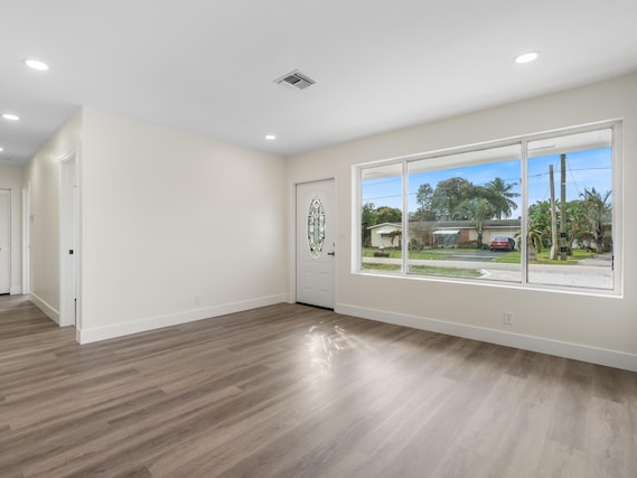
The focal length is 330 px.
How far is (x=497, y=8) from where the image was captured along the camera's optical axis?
2.15m

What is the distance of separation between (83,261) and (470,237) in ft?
14.8

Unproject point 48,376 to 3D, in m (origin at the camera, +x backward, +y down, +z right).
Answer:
(-2.79, 1.17, -2.30)

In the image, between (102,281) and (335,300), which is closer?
(102,281)

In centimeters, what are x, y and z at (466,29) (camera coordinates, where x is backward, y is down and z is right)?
(-236, -147, 104)

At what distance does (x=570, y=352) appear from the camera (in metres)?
3.30

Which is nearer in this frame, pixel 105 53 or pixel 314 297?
pixel 105 53

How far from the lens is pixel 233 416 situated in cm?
222

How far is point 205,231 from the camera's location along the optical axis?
189 inches

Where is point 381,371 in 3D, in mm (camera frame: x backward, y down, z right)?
(-2994, 1182, 558)

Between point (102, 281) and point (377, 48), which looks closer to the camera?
point (377, 48)

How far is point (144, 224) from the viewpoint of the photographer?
4.13 meters

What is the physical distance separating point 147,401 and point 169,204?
267 cm

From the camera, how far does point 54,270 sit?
4.52 m

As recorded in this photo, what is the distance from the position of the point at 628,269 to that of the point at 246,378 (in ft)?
11.5

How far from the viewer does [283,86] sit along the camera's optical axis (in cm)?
320

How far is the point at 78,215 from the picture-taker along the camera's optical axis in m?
3.69

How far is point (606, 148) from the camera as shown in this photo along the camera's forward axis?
328 cm

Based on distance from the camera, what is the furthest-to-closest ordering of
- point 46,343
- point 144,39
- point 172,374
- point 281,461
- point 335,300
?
point 335,300
point 46,343
point 172,374
point 144,39
point 281,461

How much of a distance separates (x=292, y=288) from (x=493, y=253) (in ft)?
10.7

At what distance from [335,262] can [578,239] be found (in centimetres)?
304

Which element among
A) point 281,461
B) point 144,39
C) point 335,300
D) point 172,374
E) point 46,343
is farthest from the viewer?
point 335,300

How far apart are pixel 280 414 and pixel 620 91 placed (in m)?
3.99
